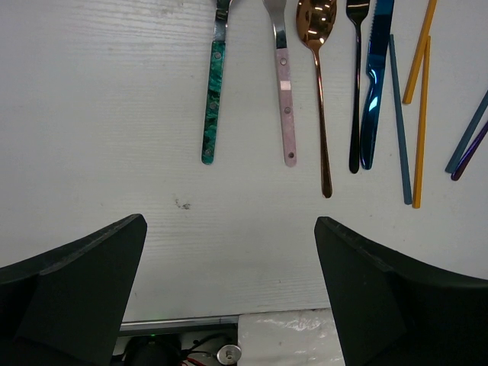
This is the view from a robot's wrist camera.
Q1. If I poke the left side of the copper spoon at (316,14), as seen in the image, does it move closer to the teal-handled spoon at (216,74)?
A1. No

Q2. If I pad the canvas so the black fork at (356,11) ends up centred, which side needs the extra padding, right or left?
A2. Right

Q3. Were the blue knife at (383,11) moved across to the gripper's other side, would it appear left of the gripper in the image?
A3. Yes

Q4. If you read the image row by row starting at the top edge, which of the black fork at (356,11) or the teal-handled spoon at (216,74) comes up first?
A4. The black fork

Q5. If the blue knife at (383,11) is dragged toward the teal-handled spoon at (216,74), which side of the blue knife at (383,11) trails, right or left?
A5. Right

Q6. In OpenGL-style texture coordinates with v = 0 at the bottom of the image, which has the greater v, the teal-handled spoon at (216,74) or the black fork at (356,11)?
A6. The black fork

